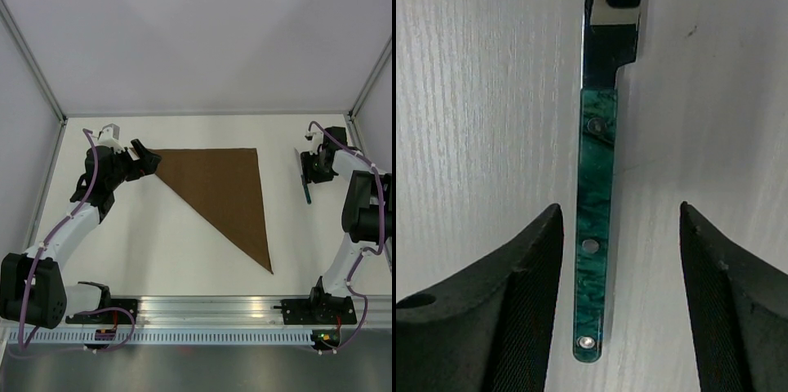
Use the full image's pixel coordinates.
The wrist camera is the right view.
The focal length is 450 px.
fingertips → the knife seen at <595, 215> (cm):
1.6
